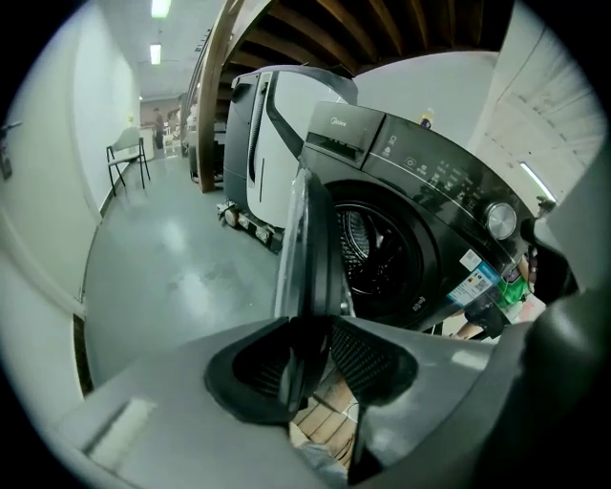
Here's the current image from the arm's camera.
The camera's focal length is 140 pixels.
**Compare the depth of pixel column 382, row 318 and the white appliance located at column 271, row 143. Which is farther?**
white appliance located at column 271, row 143

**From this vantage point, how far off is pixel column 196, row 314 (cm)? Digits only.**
58.0

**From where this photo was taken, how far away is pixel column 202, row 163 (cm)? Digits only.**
108.5

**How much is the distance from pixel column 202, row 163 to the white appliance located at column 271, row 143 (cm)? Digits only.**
103.9

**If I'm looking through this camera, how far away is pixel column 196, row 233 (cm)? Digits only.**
91.7

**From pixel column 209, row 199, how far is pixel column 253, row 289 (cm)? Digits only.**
105.0

